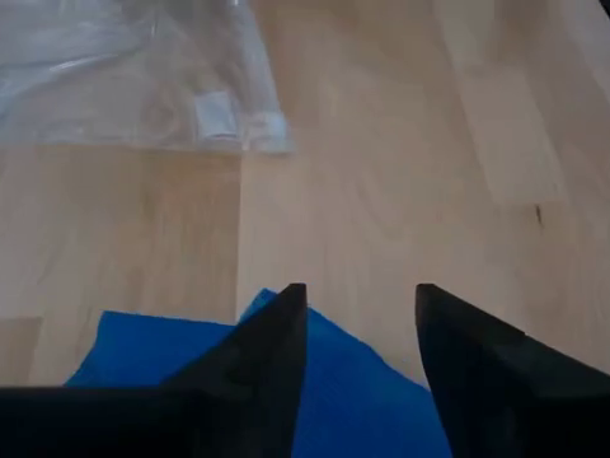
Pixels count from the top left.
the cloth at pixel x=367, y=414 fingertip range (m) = 0.072
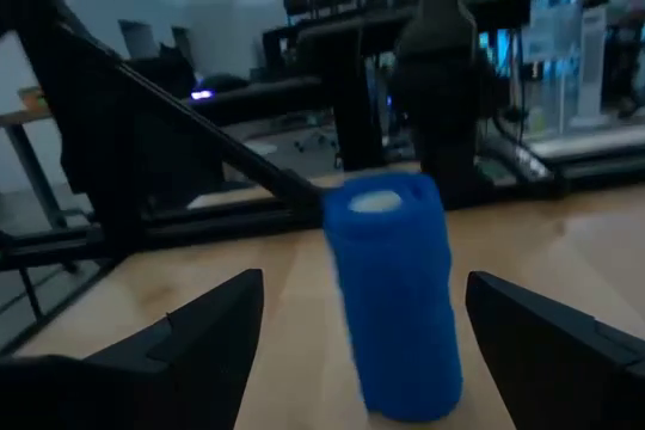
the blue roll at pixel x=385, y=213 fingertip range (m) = 0.038
